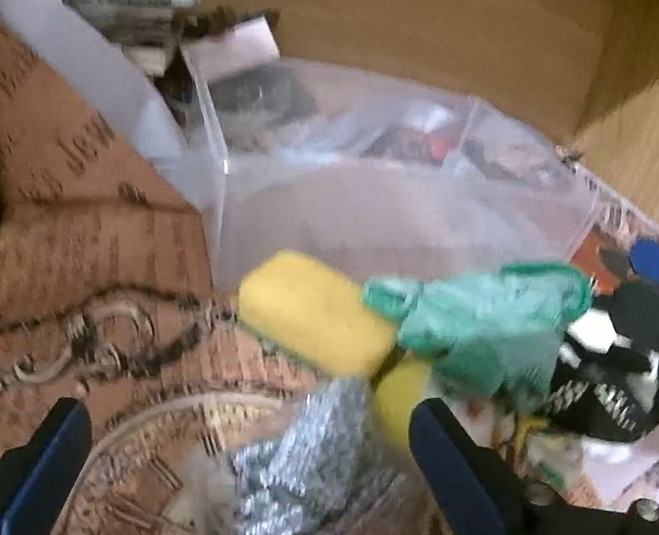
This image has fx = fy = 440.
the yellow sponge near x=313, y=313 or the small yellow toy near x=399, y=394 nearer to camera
small yellow toy
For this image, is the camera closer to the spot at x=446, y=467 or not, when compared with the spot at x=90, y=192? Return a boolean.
true
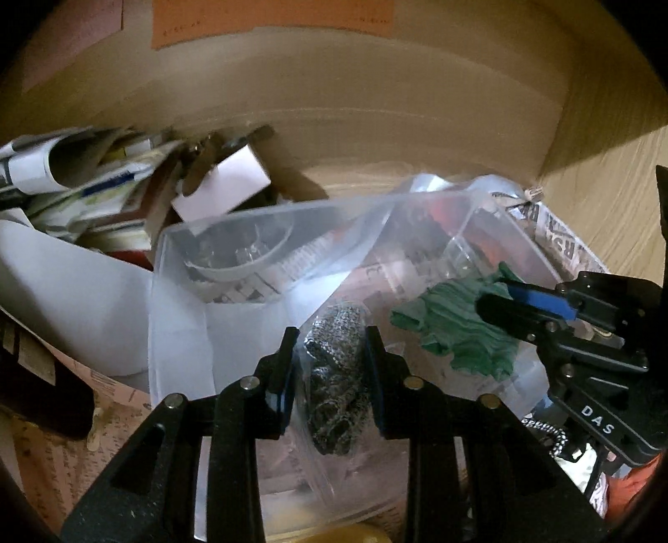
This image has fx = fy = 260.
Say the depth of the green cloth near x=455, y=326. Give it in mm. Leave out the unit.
136
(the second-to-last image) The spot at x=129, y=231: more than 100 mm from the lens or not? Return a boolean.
true
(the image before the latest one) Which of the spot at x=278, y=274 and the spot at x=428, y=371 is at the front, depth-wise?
spot at x=428, y=371
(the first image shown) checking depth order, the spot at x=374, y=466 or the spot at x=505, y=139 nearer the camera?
spot at x=374, y=466
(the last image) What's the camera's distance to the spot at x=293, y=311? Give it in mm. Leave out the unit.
190
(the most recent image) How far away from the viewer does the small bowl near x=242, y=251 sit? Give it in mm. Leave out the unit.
180
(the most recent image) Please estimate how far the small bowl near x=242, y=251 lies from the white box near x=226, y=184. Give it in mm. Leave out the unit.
50
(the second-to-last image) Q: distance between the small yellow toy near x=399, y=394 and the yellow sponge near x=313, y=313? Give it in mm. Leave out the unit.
47
